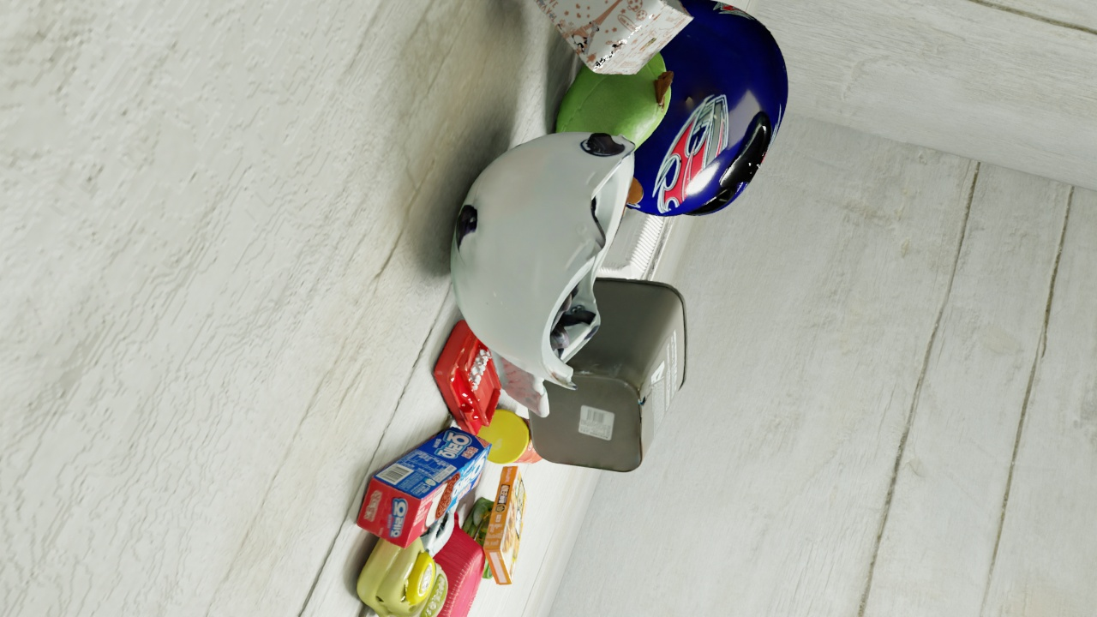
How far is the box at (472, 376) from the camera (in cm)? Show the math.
Edges: (464, 320), (464, 430)
Actual size parallel to the image plane ≈ 12.4 cm
Size in the image = 430 - 320 = 110 px
Focal length ≈ 790 px
Depth = focal length × actual size / size in the image = 790 × 12.4 / 110 = 89.1 cm
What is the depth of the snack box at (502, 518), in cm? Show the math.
Edges: (516, 465), (496, 583)
Actual size parallel to the image plane ≈ 16.6 cm
Size in the image = √((516 - 496)² + (583 - 465)²) = 120 px
Depth = focal length × actual size / size in the image = 790 × 16.6 / 120 = 109.3 cm
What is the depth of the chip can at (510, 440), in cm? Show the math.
Edges: (477, 434), (542, 458)
Actual size parallel to the image plane ≈ 9.9 cm
Size in the image = √((542 - 477)² + (458 - 434)²) = 69 px
Depth = focal length × actual size / size in the image = 790 × 9.9 / 69 = 113.3 cm
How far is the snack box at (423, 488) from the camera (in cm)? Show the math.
Edges: (368, 532), (475, 436)
Actual size parallel to the image plane ≈ 15.1 cm
Size in the image = √((475 - 368)² + (532 - 436)²) = 144 px
Depth = focal length × actual size / size in the image = 790 × 15.1 / 144 = 82.8 cm
